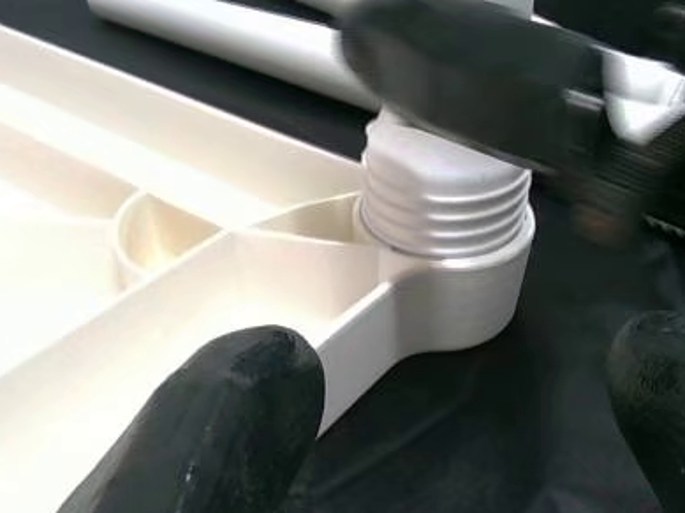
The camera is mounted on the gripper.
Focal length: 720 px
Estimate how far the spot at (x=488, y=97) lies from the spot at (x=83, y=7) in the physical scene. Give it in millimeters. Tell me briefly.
Best guess: 376 millimeters.
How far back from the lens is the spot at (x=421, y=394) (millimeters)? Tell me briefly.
About 198 millimeters from the camera.
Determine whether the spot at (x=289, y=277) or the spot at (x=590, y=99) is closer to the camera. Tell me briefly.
The spot at (x=590, y=99) is nearer.
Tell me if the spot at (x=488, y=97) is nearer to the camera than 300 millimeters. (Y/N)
Y
